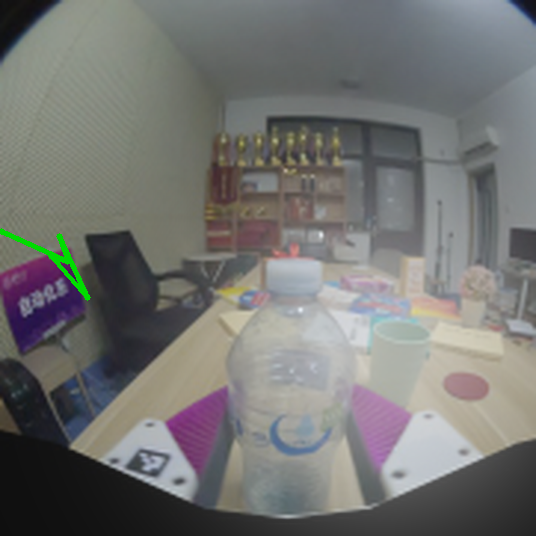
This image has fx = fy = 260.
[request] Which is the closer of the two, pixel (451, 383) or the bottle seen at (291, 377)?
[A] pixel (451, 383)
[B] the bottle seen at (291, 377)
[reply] [B]
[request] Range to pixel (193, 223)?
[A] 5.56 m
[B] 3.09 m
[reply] [B]
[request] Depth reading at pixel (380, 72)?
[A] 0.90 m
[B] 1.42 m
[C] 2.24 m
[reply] [C]
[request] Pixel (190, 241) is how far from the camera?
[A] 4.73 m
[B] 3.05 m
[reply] [B]
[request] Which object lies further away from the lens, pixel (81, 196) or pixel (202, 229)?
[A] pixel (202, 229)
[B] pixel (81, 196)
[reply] [A]
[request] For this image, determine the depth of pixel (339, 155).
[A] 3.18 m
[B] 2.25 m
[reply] [A]
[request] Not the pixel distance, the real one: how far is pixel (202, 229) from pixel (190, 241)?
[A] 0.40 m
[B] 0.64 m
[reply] [A]
